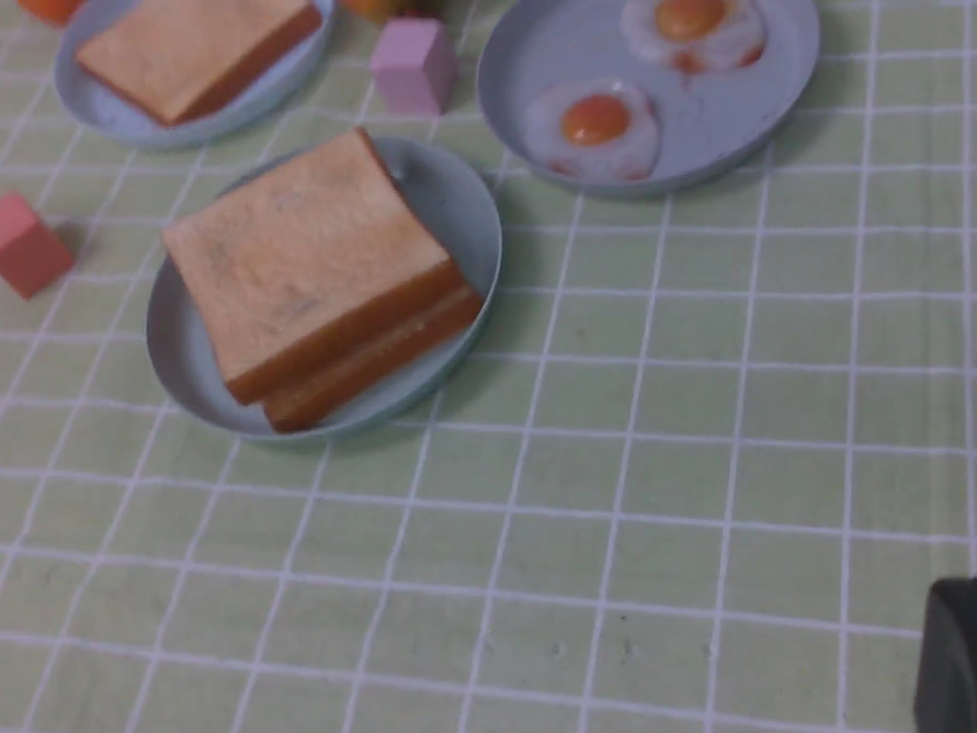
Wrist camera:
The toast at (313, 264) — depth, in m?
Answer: 0.476 m.
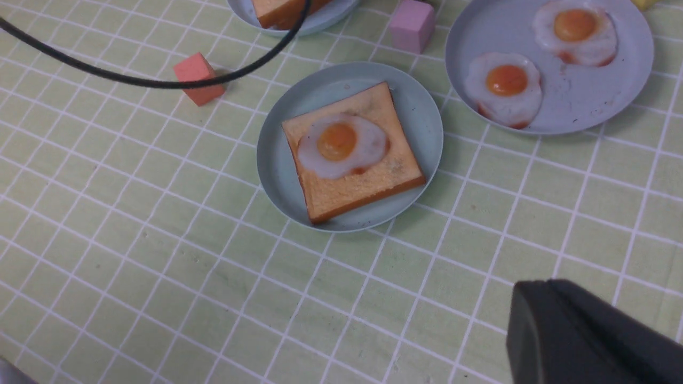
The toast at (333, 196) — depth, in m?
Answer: 0.452 m.
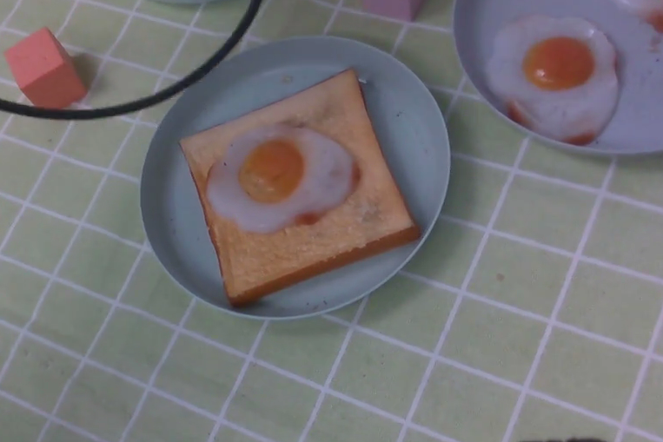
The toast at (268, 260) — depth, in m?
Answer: 0.448 m.
